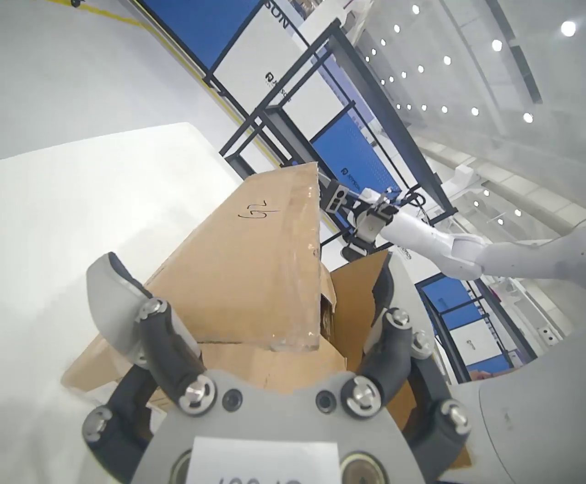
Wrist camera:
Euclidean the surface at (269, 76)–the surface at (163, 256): 276 centimeters
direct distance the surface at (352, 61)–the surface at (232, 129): 203 centimeters
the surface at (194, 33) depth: 228 centimeters
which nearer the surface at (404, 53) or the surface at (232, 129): the surface at (232, 129)
